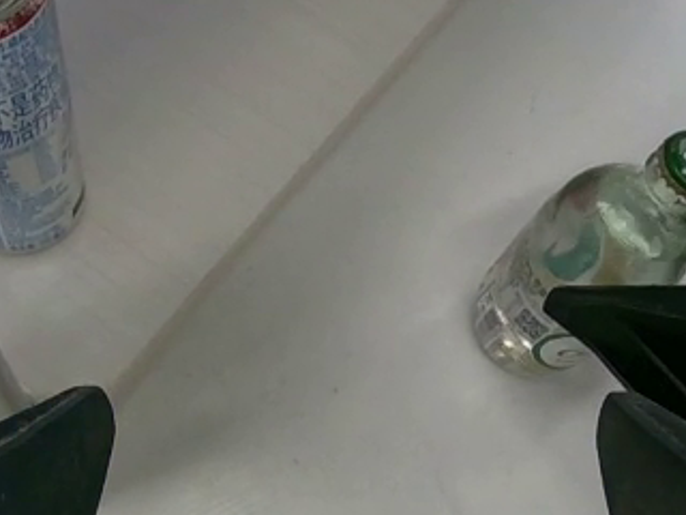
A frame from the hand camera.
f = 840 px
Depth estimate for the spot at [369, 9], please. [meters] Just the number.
0.424
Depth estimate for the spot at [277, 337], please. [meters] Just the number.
0.408
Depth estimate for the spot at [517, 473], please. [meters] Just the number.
0.400
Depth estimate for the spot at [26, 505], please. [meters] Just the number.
0.116
